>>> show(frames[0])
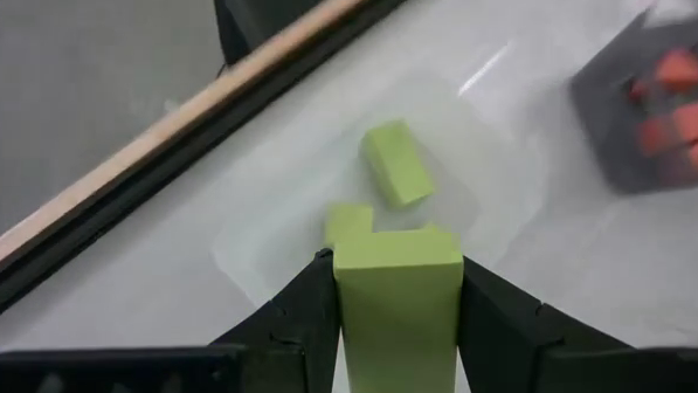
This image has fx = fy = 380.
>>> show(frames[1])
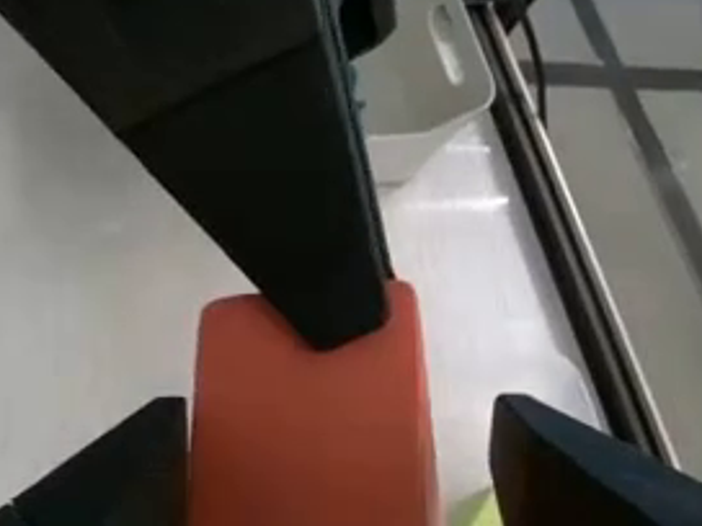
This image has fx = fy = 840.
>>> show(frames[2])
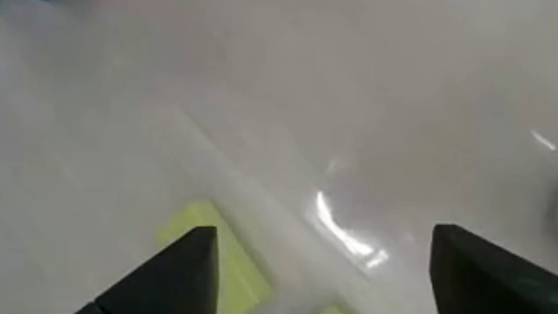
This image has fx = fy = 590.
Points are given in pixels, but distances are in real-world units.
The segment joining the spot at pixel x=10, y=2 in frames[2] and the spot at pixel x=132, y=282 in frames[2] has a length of 0.332 meters.
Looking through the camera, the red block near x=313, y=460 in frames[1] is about 0.099 meters away.
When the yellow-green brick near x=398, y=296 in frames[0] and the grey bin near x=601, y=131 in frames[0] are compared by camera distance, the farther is the grey bin.
